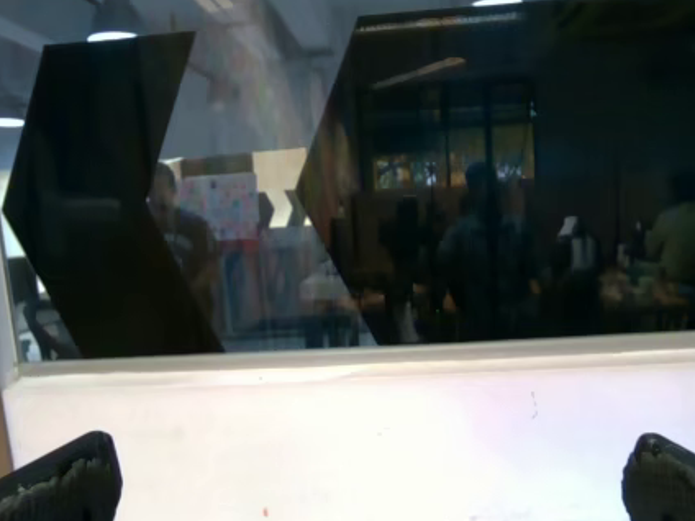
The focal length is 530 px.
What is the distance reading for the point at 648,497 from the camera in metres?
0.086

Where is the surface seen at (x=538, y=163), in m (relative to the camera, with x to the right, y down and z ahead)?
(0.242, -0.123, 0.666)

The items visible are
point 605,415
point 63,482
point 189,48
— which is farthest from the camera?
point 189,48

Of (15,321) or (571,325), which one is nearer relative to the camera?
(571,325)

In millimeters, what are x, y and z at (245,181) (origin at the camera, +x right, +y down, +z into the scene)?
(-134, -105, 713)

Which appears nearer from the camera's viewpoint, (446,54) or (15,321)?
(446,54)

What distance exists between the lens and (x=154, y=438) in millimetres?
711

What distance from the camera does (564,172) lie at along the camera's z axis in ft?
2.175

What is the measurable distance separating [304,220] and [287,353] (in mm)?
180

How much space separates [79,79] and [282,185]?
0.999ft

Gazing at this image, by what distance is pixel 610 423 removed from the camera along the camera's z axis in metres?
0.645

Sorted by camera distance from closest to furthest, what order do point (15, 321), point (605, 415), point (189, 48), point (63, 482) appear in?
point (63, 482) → point (605, 415) → point (189, 48) → point (15, 321)

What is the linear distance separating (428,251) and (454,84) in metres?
0.213

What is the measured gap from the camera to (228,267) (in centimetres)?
72.8

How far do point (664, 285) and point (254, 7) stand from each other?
2.069 feet

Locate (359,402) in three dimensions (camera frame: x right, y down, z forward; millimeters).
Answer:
(16, 181, 677)

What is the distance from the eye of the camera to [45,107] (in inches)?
28.68

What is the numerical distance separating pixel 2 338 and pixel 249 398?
13.64 inches

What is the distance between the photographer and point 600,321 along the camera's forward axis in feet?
2.218

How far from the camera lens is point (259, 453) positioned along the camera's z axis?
698 mm

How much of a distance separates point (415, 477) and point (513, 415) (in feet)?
0.494

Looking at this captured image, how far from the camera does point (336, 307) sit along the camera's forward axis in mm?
717

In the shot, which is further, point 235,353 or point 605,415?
point 235,353
